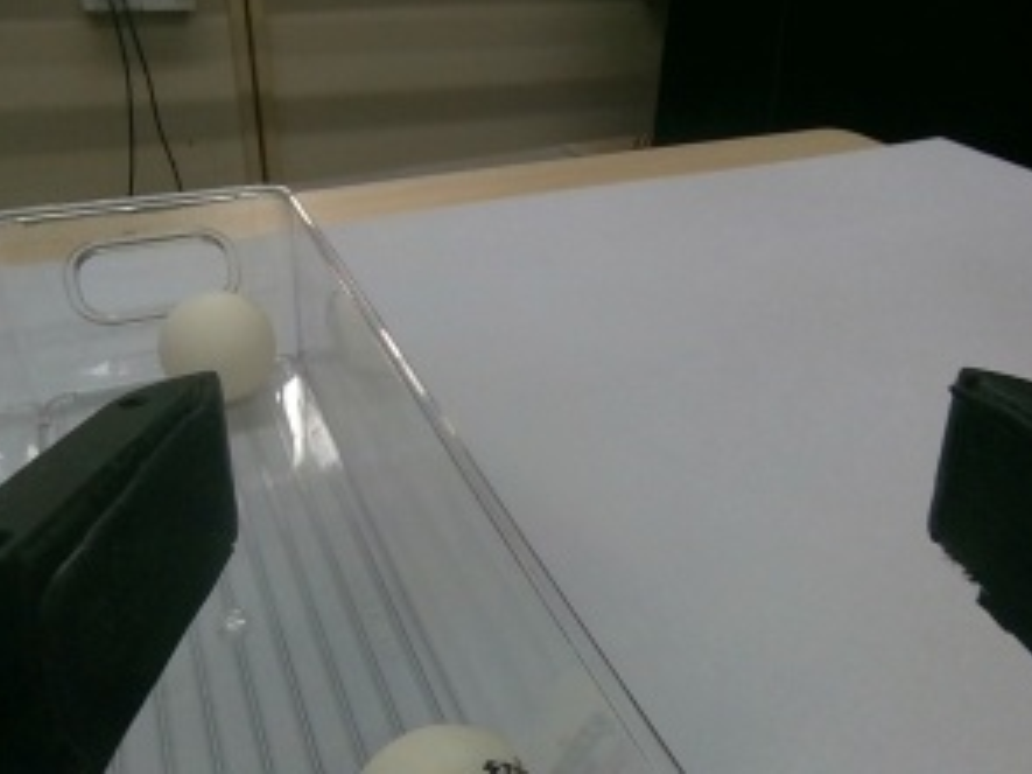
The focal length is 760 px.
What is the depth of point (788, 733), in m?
0.186
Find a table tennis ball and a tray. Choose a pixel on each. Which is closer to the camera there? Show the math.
Table tennis ball: at (218, 337), depth: about 26.3 cm
Tray: at (386, 625), depth: about 20.5 cm
Depths: 20.5 < 26.3
Closer: tray
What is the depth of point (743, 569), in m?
0.230
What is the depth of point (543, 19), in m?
1.578
